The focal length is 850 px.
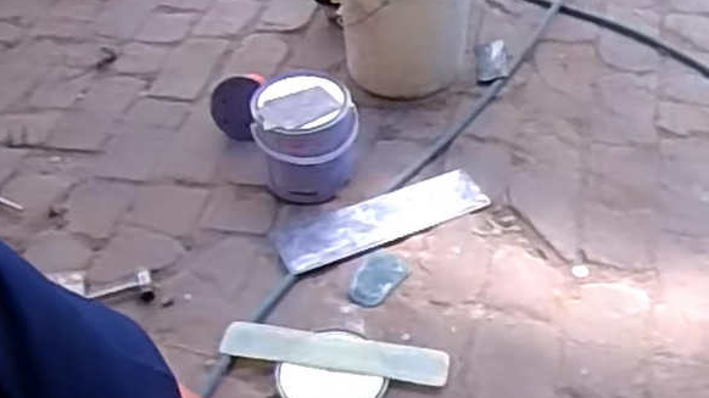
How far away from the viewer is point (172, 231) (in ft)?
4.518

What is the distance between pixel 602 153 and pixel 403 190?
358 millimetres

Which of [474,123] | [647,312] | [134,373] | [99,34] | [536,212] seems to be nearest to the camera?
[134,373]

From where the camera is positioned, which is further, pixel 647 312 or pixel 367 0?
pixel 367 0

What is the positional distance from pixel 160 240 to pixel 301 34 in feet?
1.996

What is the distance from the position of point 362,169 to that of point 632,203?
445mm

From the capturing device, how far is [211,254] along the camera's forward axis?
134.3 cm

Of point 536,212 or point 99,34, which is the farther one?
point 99,34

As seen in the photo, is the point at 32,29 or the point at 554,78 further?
the point at 32,29

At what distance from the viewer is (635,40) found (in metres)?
1.661

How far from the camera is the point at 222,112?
1497 millimetres

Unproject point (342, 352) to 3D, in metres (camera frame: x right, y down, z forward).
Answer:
(-0.016, 0.211, 1.163)

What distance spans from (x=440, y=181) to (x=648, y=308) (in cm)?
38.5

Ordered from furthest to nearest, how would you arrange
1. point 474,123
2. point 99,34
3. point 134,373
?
1. point 99,34
2. point 474,123
3. point 134,373

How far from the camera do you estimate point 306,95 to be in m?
1.355

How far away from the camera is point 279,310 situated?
1.257 metres

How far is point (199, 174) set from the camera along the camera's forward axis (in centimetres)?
146.9

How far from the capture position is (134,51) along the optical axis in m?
1.779

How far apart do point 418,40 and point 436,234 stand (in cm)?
36.3

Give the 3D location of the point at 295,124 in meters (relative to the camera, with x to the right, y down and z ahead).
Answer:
(-0.093, -0.117, 1.326)

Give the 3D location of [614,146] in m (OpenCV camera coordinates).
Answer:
(0.450, -0.091, 1.466)

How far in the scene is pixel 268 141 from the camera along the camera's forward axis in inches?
52.41

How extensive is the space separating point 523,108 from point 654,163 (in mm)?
255
